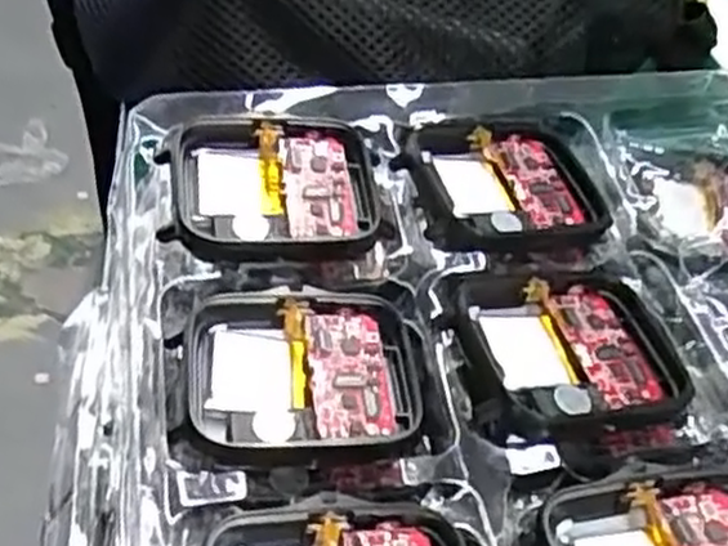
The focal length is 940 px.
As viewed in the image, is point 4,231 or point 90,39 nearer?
point 90,39

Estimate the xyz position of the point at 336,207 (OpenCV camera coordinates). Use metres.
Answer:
(-0.006, -0.014, 0.206)

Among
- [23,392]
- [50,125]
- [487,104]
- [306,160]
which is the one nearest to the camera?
[306,160]

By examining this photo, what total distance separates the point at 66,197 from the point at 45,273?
0.510ft

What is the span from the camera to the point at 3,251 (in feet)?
4.299

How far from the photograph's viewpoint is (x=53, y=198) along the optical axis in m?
1.393

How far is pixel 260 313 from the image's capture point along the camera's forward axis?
0.190 metres

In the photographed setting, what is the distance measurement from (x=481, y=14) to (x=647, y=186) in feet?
0.494

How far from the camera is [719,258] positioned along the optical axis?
22.1 cm

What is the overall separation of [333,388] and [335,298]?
0.022 m

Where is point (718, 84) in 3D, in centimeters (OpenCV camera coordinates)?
(9.7, -5.2, 25.6)

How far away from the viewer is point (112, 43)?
40.6 centimetres

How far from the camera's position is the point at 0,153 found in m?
1.442

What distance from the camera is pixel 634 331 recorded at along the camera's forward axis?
197 millimetres

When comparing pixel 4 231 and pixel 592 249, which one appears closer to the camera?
pixel 592 249

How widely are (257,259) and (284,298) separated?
1.2cm

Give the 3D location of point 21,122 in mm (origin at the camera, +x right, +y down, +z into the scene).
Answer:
(-547, -240, 1512)

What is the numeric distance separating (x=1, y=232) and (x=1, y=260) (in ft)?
0.219

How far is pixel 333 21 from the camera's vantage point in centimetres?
35.4

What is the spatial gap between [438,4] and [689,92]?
134 millimetres

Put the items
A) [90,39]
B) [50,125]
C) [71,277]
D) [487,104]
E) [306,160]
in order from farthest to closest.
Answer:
[50,125]
[71,277]
[90,39]
[487,104]
[306,160]

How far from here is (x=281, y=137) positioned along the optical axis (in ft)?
0.707

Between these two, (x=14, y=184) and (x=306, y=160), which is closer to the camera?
(x=306, y=160)
